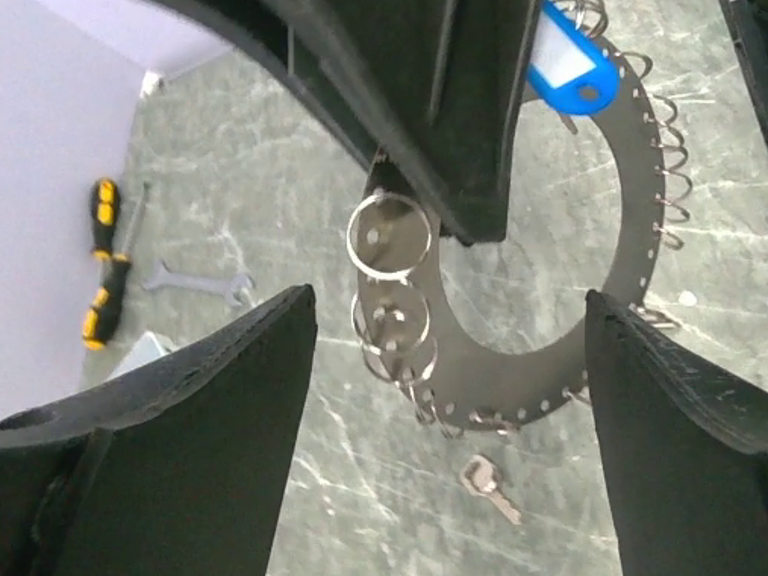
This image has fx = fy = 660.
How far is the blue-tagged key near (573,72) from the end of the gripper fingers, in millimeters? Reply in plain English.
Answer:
The blue-tagged key near (573,72) sits 71 millimeters from the gripper's fingertips.
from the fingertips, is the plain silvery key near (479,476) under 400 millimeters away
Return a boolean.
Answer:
True
